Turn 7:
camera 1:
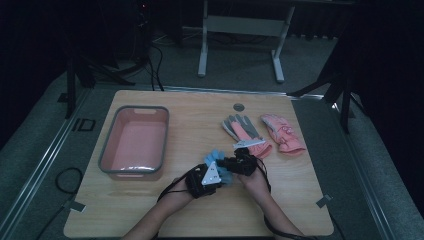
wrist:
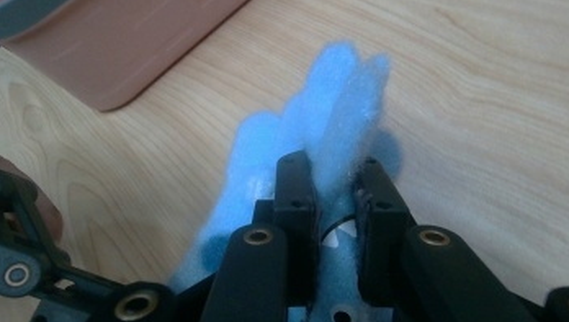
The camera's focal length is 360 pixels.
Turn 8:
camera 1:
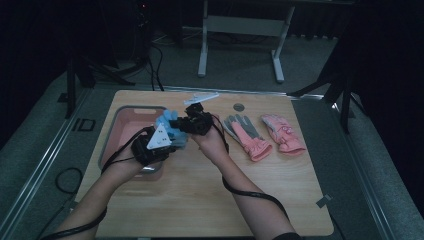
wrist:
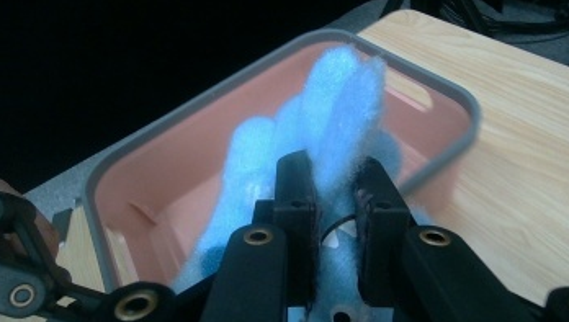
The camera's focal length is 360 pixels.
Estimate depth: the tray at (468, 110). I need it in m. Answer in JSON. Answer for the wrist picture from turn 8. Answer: {"value_m": 0.238}
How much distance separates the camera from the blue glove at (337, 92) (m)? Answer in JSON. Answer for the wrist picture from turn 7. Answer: {"value_m": 0.108}
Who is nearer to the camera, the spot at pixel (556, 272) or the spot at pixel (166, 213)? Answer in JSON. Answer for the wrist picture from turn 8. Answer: {"value": "spot at pixel (556, 272)"}
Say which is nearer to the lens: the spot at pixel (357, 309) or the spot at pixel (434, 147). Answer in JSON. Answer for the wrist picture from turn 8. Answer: {"value": "spot at pixel (357, 309)"}
